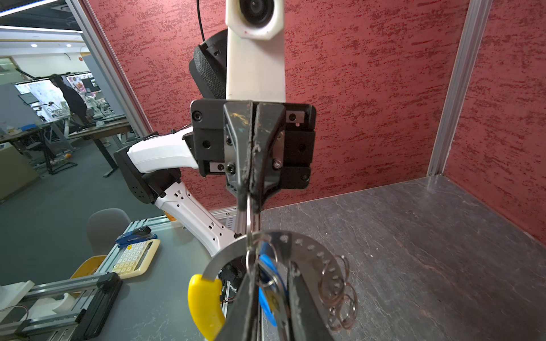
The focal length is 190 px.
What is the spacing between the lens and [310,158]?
169mm

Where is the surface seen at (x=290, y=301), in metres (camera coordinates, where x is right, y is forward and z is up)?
(0.008, 0.069, -0.046)

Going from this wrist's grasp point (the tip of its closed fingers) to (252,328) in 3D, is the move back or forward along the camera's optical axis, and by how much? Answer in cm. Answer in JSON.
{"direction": "back", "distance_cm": 3.1}

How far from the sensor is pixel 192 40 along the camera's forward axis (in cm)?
53.3

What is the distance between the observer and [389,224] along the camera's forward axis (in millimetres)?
603

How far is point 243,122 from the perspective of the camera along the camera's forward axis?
119 mm

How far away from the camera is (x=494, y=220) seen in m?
0.545

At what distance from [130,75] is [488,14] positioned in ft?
3.304

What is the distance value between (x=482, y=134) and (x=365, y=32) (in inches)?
18.29

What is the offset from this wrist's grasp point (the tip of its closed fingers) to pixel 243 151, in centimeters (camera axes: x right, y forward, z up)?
(-1.3, 0.6, 5.7)

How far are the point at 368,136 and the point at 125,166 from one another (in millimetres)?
726

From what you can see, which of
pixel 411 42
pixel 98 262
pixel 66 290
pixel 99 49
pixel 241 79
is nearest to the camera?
pixel 241 79

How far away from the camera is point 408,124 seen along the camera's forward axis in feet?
2.249

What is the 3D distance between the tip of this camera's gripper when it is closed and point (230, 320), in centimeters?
3.5

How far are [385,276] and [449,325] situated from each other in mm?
126

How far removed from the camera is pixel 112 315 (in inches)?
21.16

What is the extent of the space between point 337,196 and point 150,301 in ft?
2.245

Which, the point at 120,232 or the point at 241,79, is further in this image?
the point at 120,232

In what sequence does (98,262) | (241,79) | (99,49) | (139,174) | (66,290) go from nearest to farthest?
(241,79)
(139,174)
(99,49)
(66,290)
(98,262)

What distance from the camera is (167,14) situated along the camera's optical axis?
0.502m

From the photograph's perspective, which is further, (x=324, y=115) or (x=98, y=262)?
(x=98, y=262)

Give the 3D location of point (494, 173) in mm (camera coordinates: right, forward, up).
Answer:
(671, 569, -23)

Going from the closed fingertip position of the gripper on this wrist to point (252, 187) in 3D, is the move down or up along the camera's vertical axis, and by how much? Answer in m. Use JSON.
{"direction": "up", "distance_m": 0.041}

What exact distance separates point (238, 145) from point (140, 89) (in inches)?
25.44

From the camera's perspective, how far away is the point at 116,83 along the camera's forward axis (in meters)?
0.560

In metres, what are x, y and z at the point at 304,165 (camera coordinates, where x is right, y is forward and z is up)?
(0.031, 0.170, 0.000)

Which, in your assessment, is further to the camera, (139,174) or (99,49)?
(99,49)
